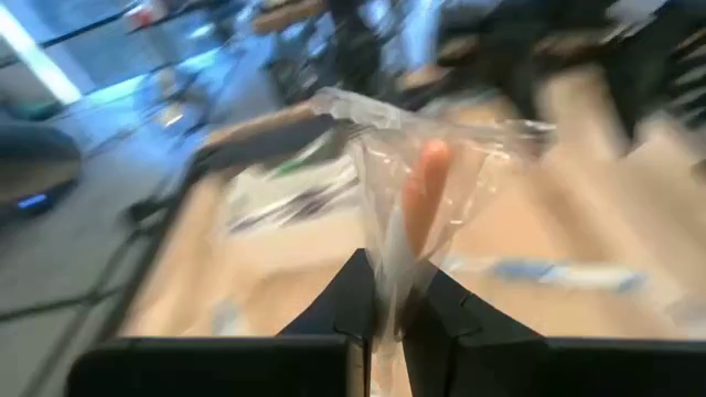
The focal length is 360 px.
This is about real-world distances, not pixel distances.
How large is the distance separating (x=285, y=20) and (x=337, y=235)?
5.378ft

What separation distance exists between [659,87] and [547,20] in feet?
0.256

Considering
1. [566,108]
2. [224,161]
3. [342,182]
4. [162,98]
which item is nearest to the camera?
[342,182]

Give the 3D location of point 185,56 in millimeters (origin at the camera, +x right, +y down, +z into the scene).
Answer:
(-1792, -1535, 3752)

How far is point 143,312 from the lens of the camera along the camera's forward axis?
1.543ft

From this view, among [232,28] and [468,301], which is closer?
[468,301]

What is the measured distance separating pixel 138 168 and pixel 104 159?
73.9 cm

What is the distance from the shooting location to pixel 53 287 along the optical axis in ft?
6.849

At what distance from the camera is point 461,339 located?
0.188 ft

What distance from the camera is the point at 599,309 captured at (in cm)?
30.2

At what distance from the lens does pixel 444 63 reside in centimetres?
24.6

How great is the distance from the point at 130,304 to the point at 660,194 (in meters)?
0.655

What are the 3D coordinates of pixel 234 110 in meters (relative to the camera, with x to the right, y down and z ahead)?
(-1.012, -0.763, 2.985)

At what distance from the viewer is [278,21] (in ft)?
5.637

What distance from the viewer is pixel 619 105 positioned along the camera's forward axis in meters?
0.233

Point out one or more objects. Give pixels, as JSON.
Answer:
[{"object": "toothbrush", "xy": [425, 193]}]

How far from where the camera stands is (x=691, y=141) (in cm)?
40.2

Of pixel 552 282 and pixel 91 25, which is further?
pixel 91 25
